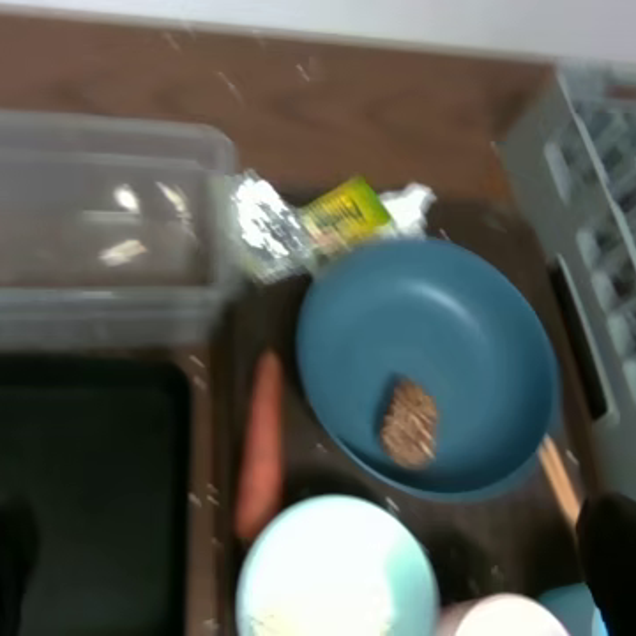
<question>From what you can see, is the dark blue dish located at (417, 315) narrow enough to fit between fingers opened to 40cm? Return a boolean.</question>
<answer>true</answer>
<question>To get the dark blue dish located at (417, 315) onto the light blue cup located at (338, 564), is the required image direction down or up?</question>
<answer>down</answer>
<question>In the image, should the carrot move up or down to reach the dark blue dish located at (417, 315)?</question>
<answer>up</answer>
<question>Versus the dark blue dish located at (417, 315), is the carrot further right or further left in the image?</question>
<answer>left</answer>
